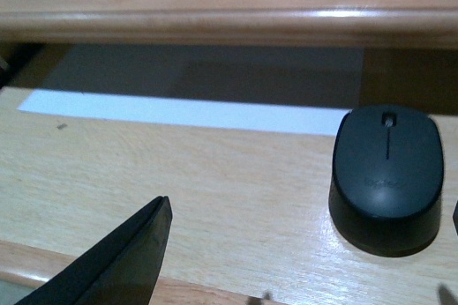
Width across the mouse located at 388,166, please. About 0.054 m
